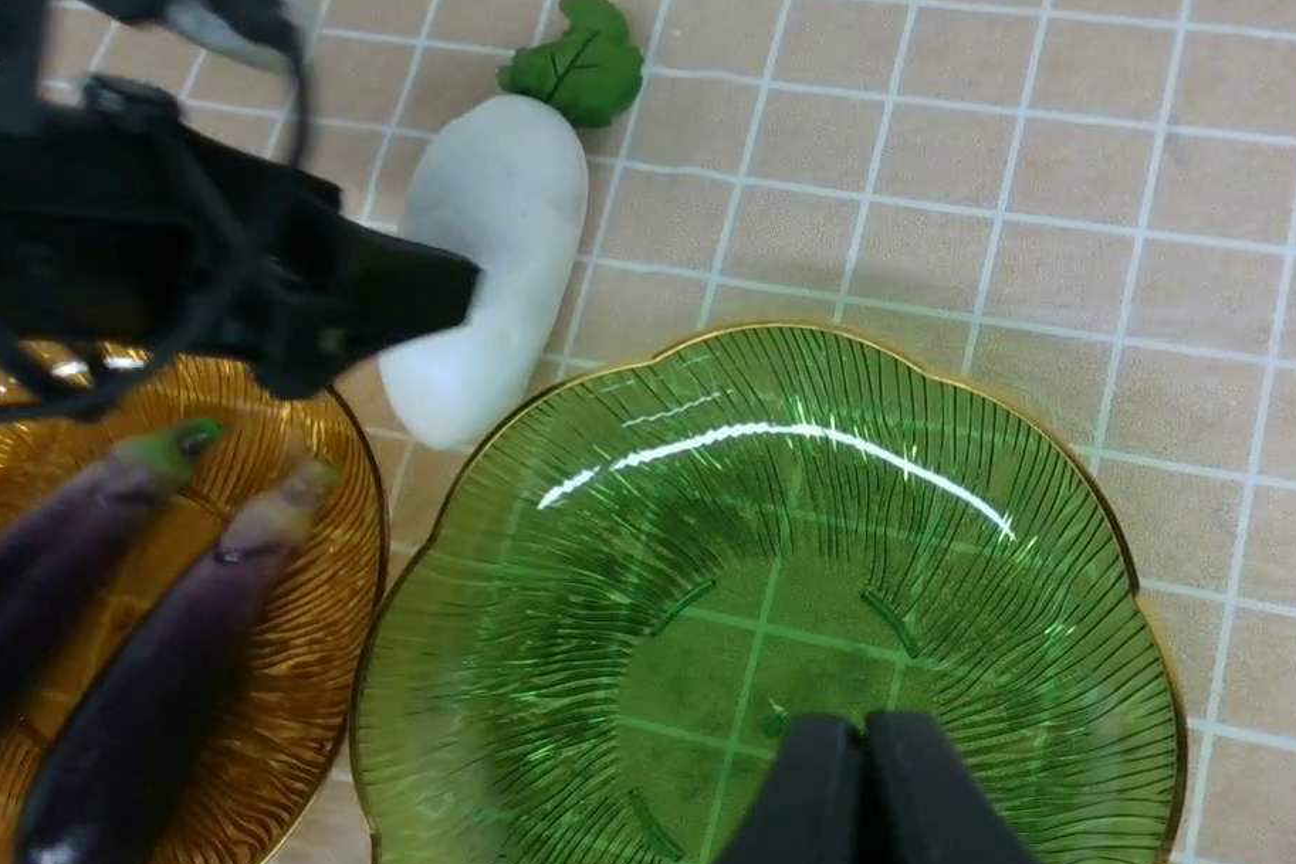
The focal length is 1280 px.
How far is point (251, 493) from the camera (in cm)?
46.3
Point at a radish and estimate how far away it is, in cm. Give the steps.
Location: (497, 195)
Opposite edges: (412, 182), (579, 241)
Apparent size = √((579 - 412)² + (241 - 182)²) = 177 px
Actual size ≈ 5.7 cm
Depth = focal length · actual size / apparent size = 1280 · 5.7 / 177 = 41.2 cm
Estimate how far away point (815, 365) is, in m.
0.402
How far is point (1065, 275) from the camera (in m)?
0.437
